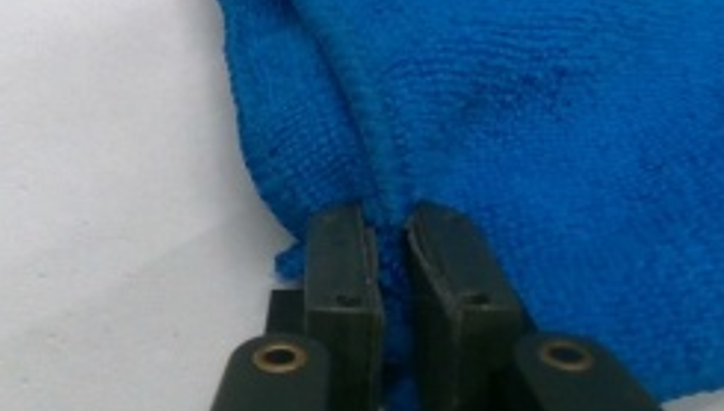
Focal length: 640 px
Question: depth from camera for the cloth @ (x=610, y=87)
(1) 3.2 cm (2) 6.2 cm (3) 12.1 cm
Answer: 3

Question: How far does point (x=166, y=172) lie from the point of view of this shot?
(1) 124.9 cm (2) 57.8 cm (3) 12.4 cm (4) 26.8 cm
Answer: 3

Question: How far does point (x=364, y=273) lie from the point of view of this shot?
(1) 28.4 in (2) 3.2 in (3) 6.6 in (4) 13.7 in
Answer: 2

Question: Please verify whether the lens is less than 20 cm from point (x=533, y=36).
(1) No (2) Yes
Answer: 2

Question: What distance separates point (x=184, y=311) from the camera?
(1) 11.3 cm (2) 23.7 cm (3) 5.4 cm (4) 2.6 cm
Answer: 1

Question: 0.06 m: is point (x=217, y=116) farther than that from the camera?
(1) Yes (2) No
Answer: 1

